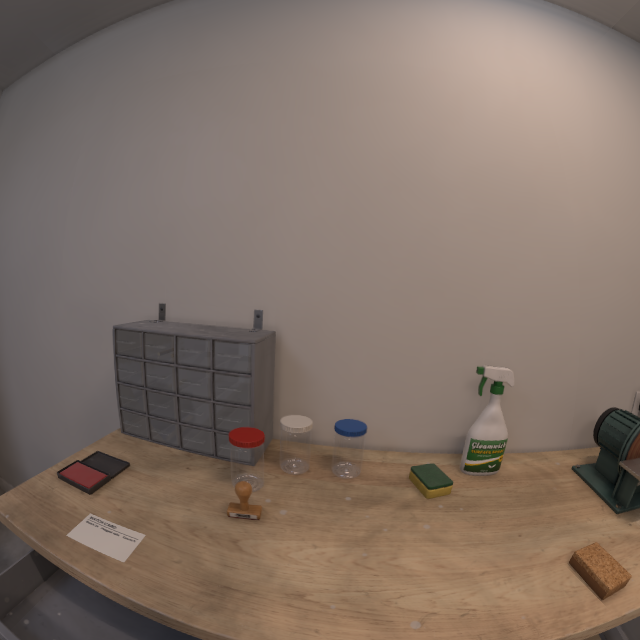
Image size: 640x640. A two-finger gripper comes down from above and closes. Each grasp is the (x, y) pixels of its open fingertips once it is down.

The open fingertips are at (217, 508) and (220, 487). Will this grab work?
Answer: No

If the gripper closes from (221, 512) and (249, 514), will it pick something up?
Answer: No

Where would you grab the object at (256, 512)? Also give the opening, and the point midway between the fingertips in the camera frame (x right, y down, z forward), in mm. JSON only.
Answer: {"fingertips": [[232, 492], [257, 501]], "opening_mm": 53, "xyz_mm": [-134, 314, 520]}

